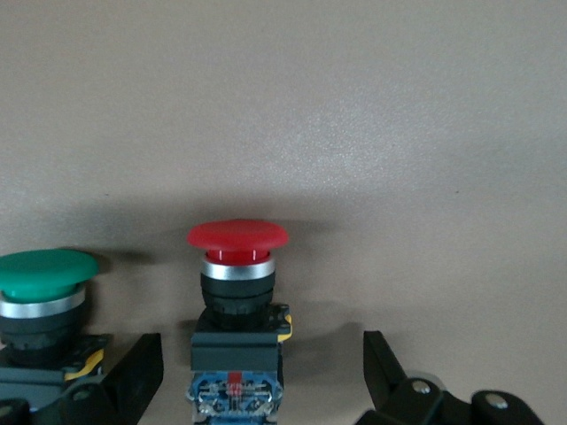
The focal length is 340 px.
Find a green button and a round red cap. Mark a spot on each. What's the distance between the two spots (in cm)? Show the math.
Green button: pixel (44, 274), depth ≈ 13.2 cm
Round red cap: pixel (239, 243), depth ≈ 13.4 cm
Offset in the image plane ≈ 7.7 cm
Depth offset = 13.4 − 13.2 = 0.2 cm
Total distance = √(offset in the image plane² + depth offset²) = √(7.7² + 0.2²) = 7.7 cm
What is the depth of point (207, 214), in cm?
15.6
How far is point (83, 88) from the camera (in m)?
0.15
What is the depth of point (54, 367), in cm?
13.4
